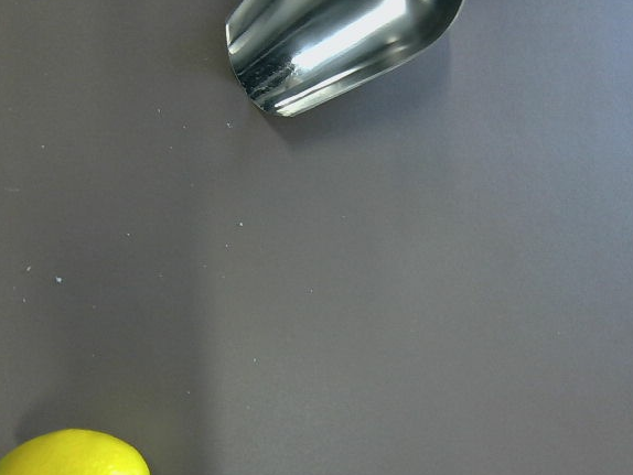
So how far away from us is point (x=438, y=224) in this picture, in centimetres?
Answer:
Around 32.6 cm
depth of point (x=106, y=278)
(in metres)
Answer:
Around 0.318 m
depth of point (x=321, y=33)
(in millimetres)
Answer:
Around 294 mm
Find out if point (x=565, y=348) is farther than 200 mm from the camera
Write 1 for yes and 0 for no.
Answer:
1
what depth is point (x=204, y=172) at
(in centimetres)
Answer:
Around 31.9 cm
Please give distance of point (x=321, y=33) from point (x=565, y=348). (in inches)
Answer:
Around 9.9 in
